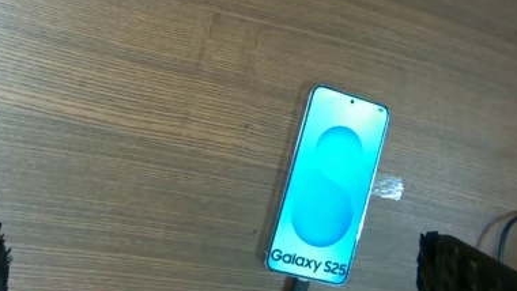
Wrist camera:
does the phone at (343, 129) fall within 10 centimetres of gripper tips No
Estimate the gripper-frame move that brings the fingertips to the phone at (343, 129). Right by 9.6 centimetres, down by 10.1 centimetres and forward by 22.9 centimetres
